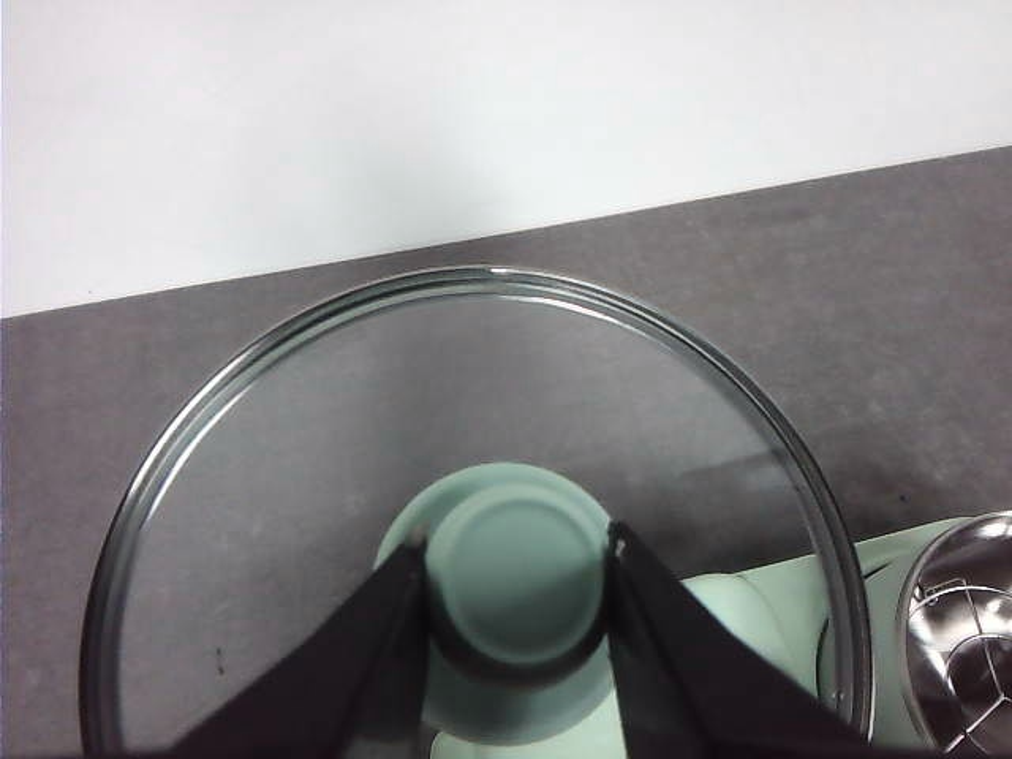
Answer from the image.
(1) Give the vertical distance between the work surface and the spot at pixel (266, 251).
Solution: ~23 mm
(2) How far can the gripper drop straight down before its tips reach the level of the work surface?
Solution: ~340 mm
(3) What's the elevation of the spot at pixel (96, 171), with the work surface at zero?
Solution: ~119 mm
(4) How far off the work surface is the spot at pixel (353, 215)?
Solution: ~45 mm
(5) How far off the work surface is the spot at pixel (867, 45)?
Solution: ~131 mm
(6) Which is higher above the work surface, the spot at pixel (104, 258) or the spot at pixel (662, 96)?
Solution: the spot at pixel (662, 96)
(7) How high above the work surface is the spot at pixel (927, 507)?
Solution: ~0 mm
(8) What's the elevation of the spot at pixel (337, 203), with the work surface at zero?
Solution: ~59 mm
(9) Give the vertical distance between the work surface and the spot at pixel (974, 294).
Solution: ~0 mm
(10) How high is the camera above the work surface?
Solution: ~462 mm
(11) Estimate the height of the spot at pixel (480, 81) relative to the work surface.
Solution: ~147 mm
